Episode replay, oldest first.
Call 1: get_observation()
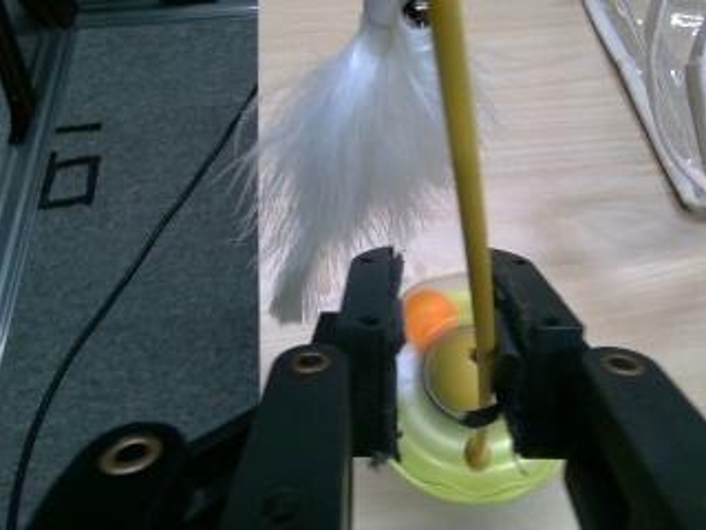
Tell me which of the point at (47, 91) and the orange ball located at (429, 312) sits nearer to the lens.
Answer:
The orange ball located at (429, 312)
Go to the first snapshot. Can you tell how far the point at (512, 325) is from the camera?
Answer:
8.4 centimetres
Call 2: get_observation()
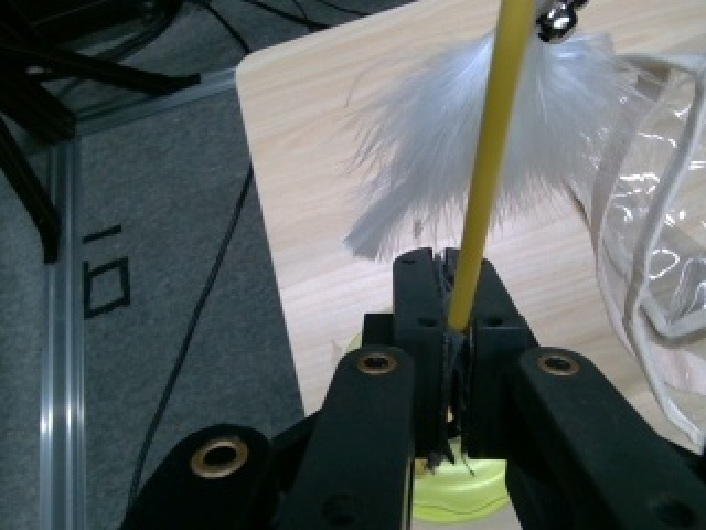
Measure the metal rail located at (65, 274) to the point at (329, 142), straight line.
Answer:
105.4 centimetres
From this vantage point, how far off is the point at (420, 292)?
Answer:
9.6 centimetres
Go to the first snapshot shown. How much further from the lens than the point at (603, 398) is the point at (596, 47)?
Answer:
24.3 centimetres
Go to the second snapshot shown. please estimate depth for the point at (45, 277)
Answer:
121.8 centimetres
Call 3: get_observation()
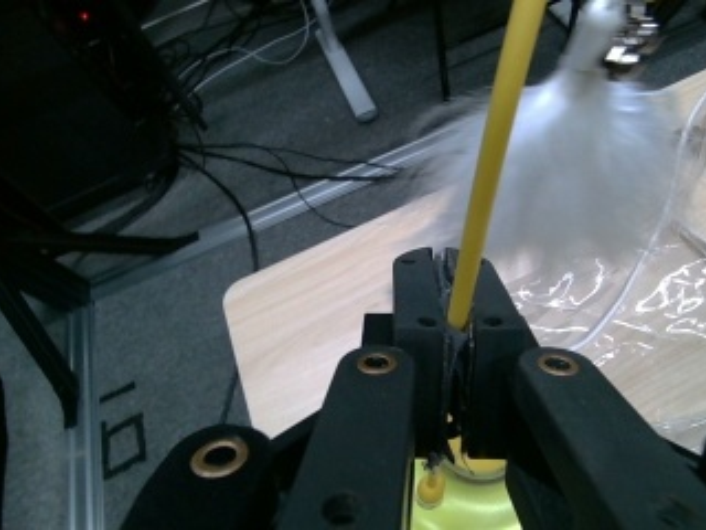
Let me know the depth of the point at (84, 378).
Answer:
136.1 centimetres
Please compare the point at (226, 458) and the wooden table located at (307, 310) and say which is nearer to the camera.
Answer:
The point at (226, 458)
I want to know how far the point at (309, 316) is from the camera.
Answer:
52.2 centimetres
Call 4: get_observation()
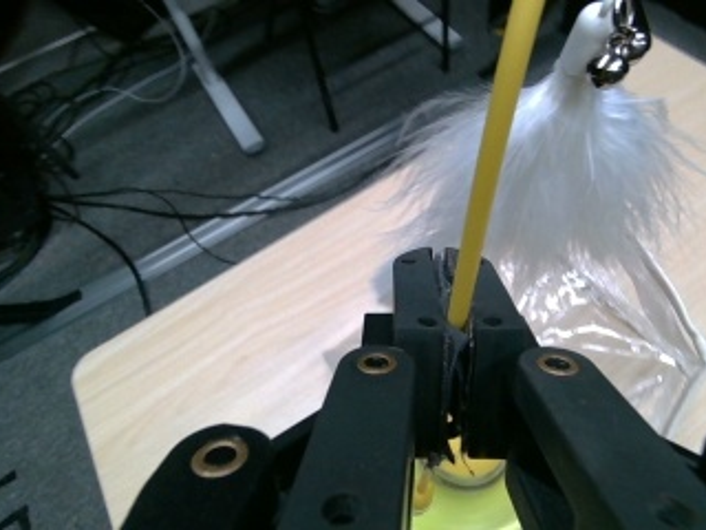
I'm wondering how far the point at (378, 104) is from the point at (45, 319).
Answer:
114.3 centimetres
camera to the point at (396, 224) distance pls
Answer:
52.3 centimetres
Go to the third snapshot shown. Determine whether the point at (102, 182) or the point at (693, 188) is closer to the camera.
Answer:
The point at (693, 188)
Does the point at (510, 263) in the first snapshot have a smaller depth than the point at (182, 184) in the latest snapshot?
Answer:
Yes
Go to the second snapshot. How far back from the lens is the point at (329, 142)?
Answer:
40.3 centimetres
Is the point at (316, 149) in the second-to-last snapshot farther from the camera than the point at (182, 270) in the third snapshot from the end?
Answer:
Yes
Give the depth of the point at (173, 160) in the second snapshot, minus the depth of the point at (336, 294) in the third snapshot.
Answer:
75.0 centimetres
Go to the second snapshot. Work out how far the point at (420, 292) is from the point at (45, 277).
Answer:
135.0 centimetres
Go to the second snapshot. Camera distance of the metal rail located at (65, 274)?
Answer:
120.9 centimetres
